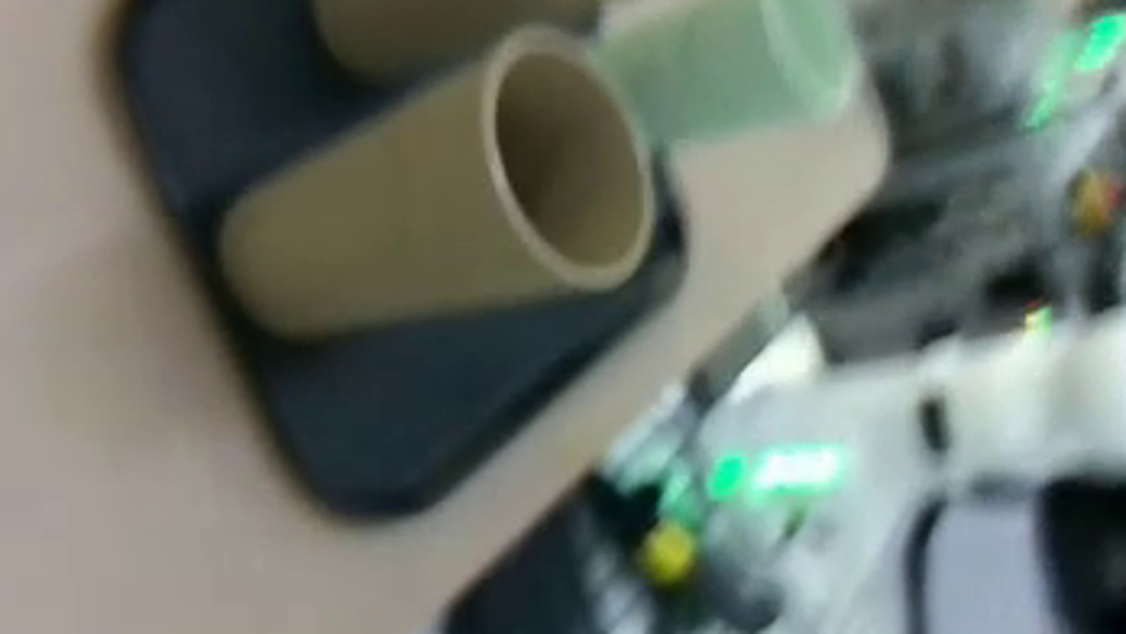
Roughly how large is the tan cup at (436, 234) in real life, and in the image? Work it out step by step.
Physical size ≈ 16.3 cm
Edges: (275, 330), (629, 121)
Apparent size = sqrt((629 - 275)^2 + (330 - 121)^2) = 411 px
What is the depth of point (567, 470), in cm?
59.8
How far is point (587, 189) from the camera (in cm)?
43.1
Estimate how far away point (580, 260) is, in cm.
41.4
